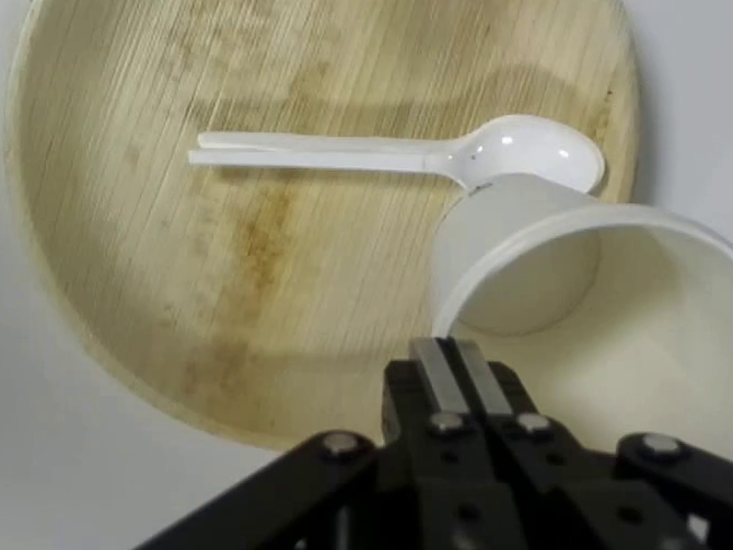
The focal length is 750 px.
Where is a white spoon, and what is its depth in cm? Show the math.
Location: (515, 144)
Endpoints: (198, 141), (602, 155)
Size in pixels = sqrt((602 - 198)**2 + (155 - 141)**2) = 404 px
Real size ~ 16.2 cm
Distance from the camera = focal length * real size / size in pixels = 750 * 16.2 / 404 = 30.1 cm
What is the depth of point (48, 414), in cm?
38.1
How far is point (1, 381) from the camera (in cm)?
37.6
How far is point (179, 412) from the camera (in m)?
0.322
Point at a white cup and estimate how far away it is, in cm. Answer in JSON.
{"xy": [598, 292], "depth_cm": 25.4}
